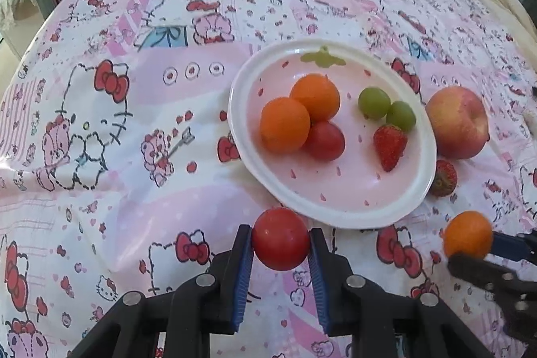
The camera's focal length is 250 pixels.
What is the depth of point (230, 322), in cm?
6.2
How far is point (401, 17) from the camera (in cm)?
30.3
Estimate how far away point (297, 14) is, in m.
0.262
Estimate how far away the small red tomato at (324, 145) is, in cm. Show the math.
Physical size: about 3.2 cm
Edges: (318, 160), (334, 124)
Size in the image = sqrt((334 - 318)^2 + (160 - 124)^2) = 39 px
Distance = focal length * physical size / size in the image = 250 * 3.2 / 39 = 20.5 cm
